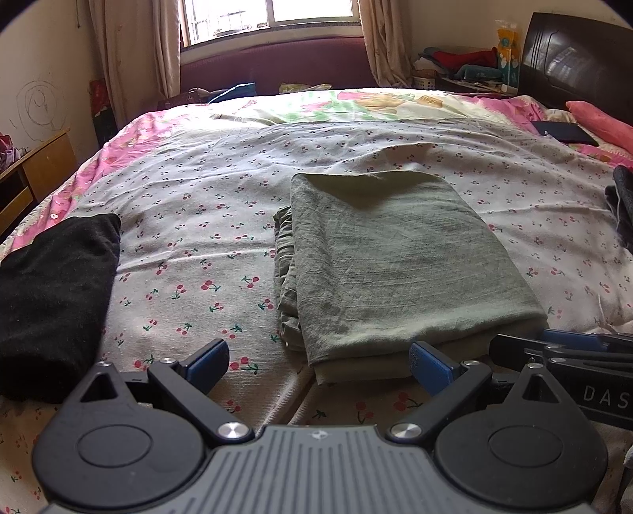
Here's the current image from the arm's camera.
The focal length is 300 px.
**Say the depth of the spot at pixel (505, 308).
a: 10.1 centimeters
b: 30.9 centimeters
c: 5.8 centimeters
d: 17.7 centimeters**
d

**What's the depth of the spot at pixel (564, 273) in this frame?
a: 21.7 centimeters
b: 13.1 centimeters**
a

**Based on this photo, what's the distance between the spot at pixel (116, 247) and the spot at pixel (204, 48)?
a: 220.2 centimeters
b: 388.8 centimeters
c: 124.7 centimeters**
a

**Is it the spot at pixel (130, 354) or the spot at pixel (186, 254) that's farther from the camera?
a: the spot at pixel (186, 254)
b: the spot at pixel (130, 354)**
a

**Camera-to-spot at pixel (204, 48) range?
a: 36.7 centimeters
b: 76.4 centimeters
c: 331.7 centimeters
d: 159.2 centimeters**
d

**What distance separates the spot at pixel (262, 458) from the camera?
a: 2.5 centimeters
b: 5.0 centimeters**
b

